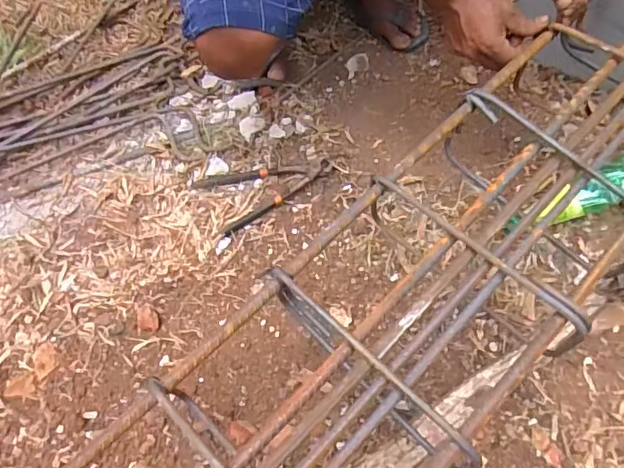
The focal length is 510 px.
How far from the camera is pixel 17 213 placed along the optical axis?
30.01 inches

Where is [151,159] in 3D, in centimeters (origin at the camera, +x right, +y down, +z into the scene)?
(-26.5, -12.3, 82.5)

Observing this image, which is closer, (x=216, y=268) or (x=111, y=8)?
(x=216, y=268)

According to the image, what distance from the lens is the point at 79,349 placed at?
64.7 cm

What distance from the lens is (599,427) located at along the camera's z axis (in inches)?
23.75

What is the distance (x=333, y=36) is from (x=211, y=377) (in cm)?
65.6

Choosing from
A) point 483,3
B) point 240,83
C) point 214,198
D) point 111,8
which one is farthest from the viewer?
point 111,8

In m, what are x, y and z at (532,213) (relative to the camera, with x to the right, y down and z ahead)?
(0.223, -0.021, 0.529)

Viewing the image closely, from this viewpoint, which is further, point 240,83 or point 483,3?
point 240,83

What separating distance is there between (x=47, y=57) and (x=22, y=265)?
454mm

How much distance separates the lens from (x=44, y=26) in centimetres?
98.3

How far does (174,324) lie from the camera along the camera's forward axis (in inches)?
26.20

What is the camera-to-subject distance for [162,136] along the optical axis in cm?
83.9

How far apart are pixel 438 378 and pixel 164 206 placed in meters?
0.470

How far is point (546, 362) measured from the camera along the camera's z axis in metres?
0.646

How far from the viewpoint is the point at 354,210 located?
52.0cm

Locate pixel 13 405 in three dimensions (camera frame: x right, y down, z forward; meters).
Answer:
(-0.371, 0.214, 0.612)

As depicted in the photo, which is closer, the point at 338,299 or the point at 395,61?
the point at 338,299

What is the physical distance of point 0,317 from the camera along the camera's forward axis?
0.673m

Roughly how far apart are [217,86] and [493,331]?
60.7 centimetres

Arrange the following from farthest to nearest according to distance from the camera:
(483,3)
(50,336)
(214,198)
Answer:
(214,198) > (50,336) > (483,3)

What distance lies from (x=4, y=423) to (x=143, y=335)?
0.625 ft

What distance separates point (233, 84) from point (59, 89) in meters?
0.323
